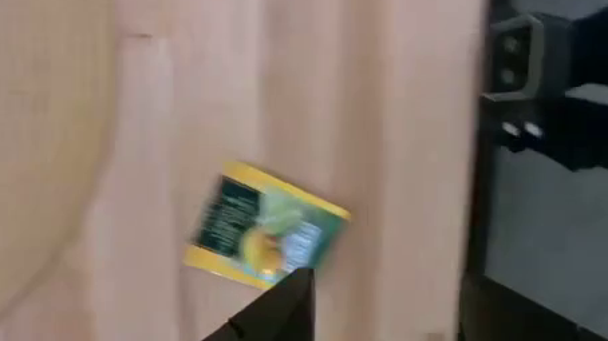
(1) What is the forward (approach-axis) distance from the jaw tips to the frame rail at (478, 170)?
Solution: about 19.4 centimeters
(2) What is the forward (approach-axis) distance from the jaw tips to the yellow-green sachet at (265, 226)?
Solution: about 14.4 centimeters
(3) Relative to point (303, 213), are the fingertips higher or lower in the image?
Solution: lower
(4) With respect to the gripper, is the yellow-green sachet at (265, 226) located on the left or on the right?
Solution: left
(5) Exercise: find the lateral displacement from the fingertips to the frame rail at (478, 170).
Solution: right 7.4 centimeters
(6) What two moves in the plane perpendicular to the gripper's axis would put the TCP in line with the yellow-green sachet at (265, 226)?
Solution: left 6.3 centimeters, down 4.0 centimeters
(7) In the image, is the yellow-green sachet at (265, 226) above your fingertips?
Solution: yes
